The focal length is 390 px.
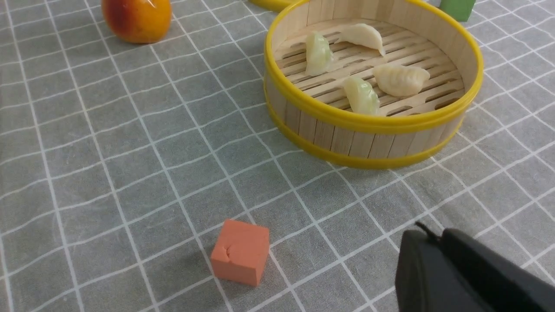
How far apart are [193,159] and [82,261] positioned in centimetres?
12.9

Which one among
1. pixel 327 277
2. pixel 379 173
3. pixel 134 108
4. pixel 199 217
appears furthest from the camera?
pixel 134 108

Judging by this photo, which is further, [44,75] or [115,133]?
[44,75]

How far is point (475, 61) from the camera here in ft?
1.28

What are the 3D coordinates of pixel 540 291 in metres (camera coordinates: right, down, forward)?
(0.057, 0.028, 0.085)

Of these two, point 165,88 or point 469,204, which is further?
point 165,88

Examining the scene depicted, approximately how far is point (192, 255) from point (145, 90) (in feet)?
0.69

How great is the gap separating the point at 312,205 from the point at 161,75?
239 mm

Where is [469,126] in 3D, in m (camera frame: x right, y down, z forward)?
(0.204, -0.037, 0.423)

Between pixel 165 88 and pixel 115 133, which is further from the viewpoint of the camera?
pixel 165 88

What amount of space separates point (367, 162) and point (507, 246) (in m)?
0.14

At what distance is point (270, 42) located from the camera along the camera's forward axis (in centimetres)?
39.6

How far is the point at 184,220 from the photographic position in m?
0.34

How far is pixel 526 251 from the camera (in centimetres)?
33.3

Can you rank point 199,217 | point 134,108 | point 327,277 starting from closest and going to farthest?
point 327,277, point 199,217, point 134,108

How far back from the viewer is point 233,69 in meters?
0.47

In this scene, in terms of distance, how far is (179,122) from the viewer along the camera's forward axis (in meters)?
0.41

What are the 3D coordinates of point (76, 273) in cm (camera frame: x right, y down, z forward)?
(-15.8, 8.7, 30.6)

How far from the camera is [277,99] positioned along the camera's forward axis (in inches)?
15.19

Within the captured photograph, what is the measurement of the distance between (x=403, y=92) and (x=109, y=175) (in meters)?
0.30

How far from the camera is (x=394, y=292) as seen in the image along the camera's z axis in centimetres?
30.8

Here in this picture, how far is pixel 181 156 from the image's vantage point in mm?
383

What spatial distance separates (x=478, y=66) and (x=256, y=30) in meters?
0.27
